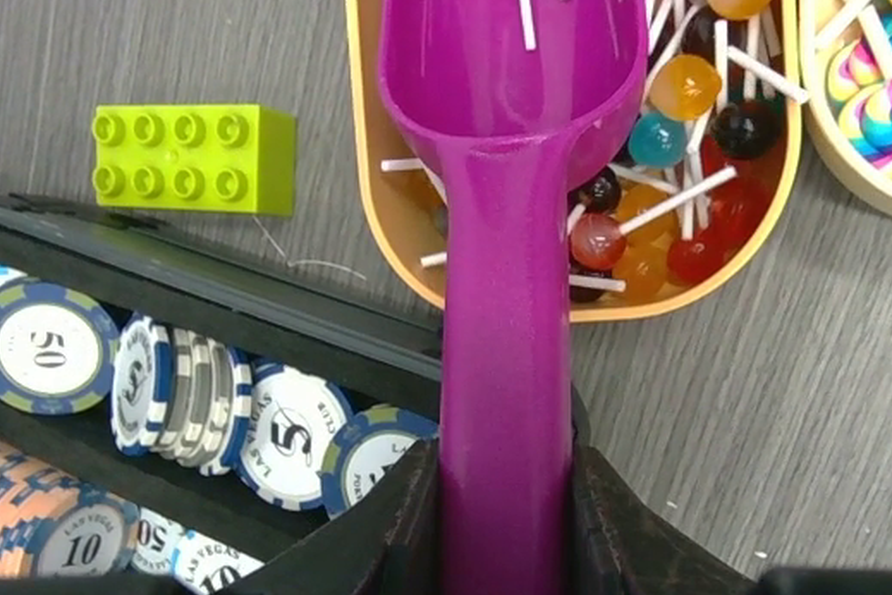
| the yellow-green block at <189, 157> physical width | 31 mm |
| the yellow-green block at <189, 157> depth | 228 mm |
